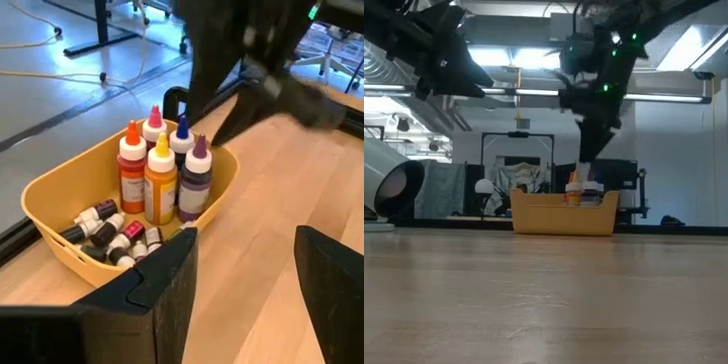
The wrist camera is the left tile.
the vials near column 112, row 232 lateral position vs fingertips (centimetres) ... 12.9 to the left
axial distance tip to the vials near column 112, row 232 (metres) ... 0.222
